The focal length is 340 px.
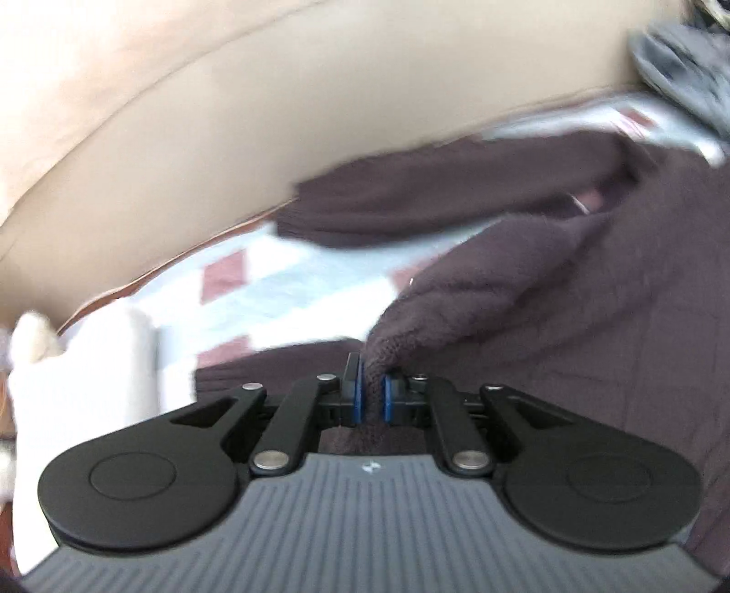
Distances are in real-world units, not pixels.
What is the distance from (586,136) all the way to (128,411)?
0.540 metres

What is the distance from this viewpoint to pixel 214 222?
0.404 metres

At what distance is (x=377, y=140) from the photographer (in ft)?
1.297

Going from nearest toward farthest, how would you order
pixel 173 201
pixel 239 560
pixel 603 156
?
pixel 239 560 < pixel 603 156 < pixel 173 201

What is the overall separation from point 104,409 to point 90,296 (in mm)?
281

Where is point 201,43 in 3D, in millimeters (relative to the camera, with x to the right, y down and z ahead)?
(-171, -252, 242)

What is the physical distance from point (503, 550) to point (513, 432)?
35 mm

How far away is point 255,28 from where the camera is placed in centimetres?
25.2

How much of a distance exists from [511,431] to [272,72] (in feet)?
1.230

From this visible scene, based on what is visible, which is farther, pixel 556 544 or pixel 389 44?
pixel 389 44

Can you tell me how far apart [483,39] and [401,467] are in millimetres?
454

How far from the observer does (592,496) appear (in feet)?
0.148

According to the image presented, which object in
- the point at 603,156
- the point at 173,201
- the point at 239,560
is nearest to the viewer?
the point at 239,560

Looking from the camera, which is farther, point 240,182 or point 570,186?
point 240,182

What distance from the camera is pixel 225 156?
348 mm

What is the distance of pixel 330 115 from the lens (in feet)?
1.162

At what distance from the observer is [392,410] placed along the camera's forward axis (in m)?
0.100

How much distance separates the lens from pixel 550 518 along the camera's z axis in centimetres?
4.3

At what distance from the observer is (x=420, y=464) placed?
0.063 m

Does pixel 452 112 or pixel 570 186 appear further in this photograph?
pixel 452 112

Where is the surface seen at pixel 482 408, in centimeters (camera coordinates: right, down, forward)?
(3.2, 3.3, 9.0)

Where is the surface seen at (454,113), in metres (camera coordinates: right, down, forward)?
(0.110, -0.233, 0.393)

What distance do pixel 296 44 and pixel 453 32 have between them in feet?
0.605
